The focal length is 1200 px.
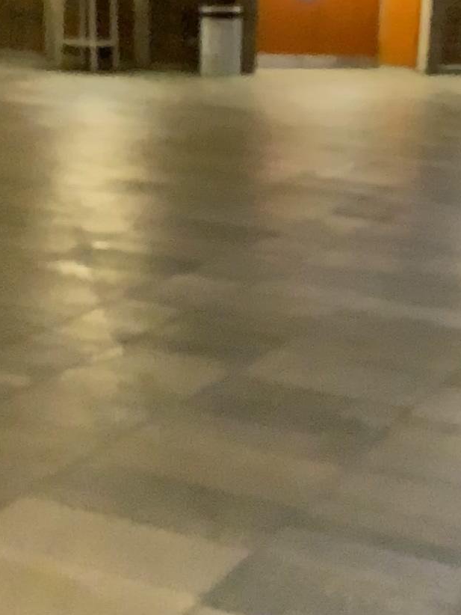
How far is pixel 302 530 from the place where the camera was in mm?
2645

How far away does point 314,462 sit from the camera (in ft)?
9.80

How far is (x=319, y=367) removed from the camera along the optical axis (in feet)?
12.0

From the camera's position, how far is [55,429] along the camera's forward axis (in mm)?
3178

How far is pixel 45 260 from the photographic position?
4.83 metres

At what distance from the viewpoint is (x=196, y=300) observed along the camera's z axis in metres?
4.33
